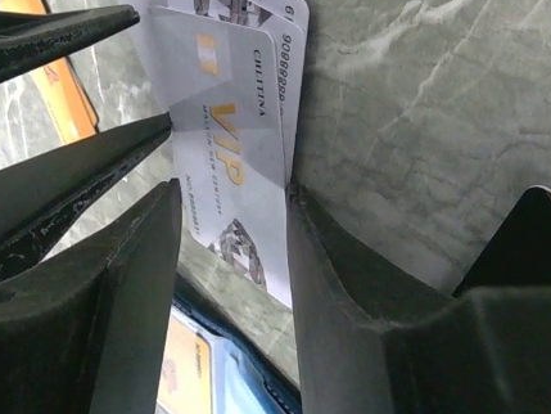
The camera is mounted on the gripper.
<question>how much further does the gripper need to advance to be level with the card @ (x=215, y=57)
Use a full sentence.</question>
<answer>The forward distance from the fingertips along the gripper's axis to the card @ (x=215, y=57) is 1.3 in.</answer>
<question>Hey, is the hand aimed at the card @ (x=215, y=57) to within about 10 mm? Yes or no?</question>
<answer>No</answer>
